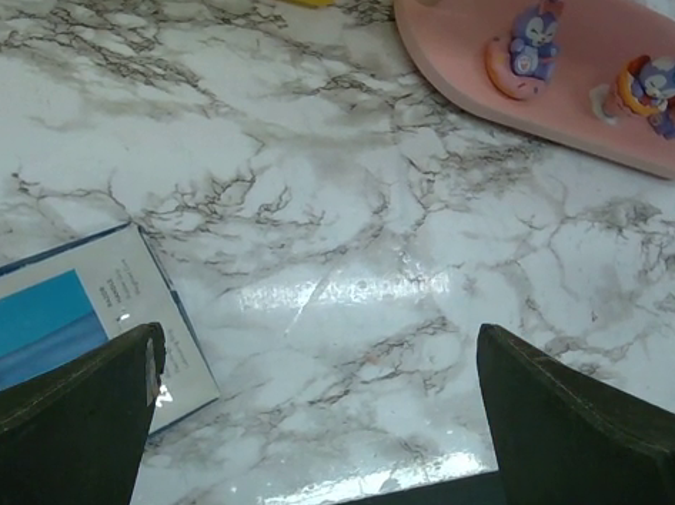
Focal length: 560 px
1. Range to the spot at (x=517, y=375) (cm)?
~11.5 cm
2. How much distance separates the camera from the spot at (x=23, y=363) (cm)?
~29.0 cm
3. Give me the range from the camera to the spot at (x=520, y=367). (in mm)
~113 mm
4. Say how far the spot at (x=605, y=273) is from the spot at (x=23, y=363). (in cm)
~46.1 cm
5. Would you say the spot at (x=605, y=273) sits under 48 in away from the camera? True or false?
true
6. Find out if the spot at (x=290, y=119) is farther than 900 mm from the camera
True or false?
false
